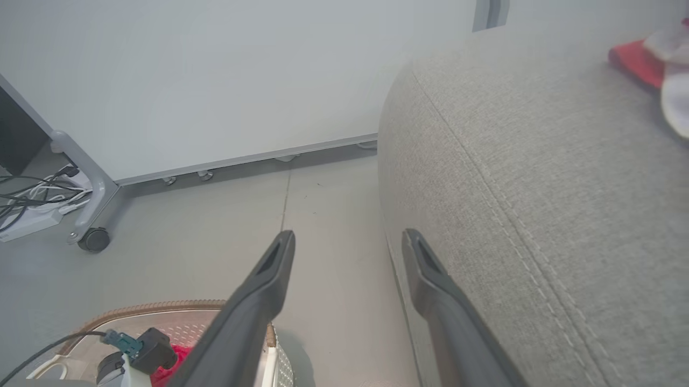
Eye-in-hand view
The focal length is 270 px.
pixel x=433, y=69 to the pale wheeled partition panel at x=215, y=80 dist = 48.6 centimetres
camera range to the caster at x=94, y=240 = 63.9 centimetres
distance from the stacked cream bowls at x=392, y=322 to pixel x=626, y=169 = no stacked cream bowls in view
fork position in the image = not in view
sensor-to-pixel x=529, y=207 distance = 13.1 centimetres
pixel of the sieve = no sieve in this image
